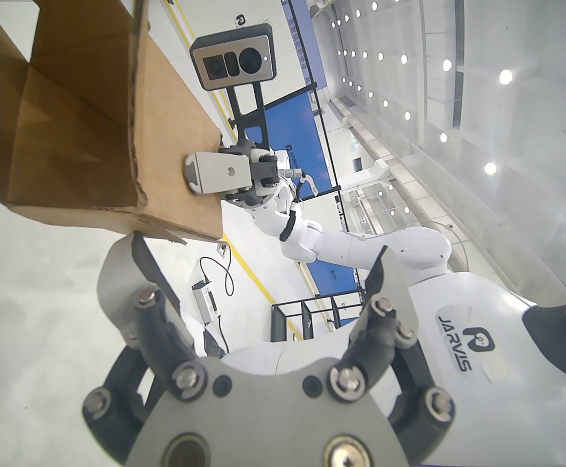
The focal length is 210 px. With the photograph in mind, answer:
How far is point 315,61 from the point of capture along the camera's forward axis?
11.192 feet

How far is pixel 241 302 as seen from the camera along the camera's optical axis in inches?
76.39

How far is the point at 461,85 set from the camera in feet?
11.227

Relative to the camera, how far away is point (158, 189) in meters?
0.079

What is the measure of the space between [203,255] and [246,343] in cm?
87.3

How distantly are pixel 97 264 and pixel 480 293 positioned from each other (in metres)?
0.604

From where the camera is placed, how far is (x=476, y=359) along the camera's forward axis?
0.230m

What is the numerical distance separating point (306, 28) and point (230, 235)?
349.3cm

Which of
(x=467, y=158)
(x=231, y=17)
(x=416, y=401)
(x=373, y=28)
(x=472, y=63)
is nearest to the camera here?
(x=416, y=401)

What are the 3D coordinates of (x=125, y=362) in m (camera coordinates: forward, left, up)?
(0.071, 0.051, -0.044)

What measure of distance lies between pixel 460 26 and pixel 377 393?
17.694 ft

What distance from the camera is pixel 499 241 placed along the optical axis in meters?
3.649

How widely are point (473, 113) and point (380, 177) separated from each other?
7.984 ft

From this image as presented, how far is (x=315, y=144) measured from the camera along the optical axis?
2872 mm

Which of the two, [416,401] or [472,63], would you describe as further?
[472,63]

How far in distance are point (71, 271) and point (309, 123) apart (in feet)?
9.695

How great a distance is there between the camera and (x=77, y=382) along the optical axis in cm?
26.8

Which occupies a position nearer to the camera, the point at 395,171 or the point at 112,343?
the point at 112,343

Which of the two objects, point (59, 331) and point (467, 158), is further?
point (467, 158)

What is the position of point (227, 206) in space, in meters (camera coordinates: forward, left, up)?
(2.185, 0.438, 0.318)

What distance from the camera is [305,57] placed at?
2226mm

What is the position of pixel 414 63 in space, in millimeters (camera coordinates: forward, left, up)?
(4115, -3017, 3644)

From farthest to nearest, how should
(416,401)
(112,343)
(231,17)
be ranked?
(231,17)
(112,343)
(416,401)
